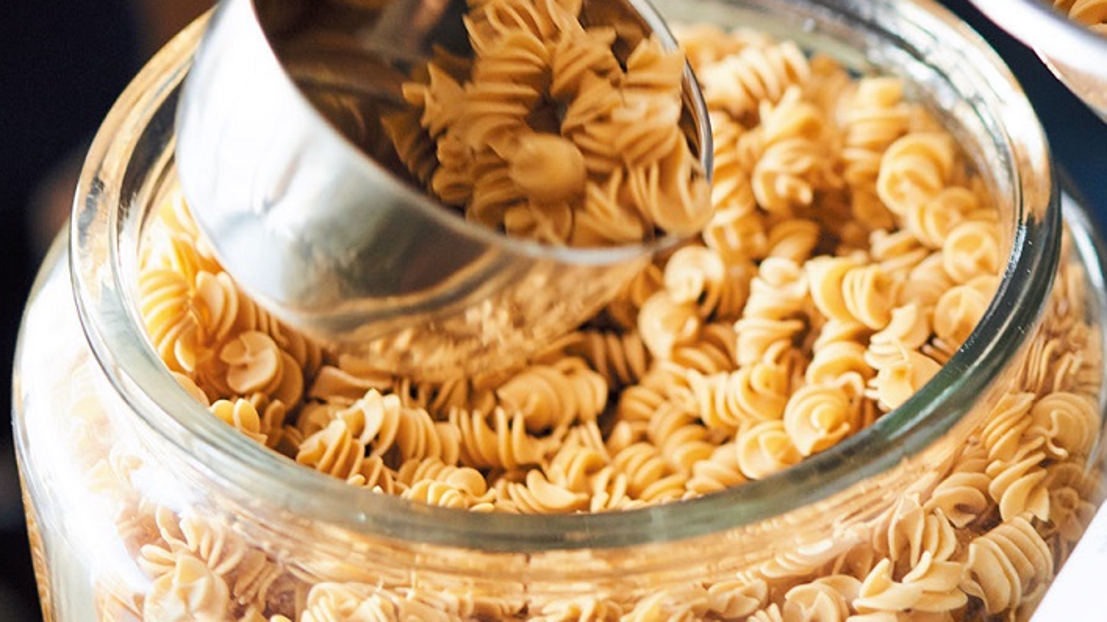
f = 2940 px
* **the glass jar rim near <582, 530> → the metal scoop near <333, 107> length:** 85 millimeters
* **measured depth of the glass jar rim near <582, 530>:** 456 millimeters
* **straight-line distance the spot at <909, 318> to the spot at <197, 350>:** 123 millimeters
* **distance camera to the spot at <604, 360>:** 531 millimeters
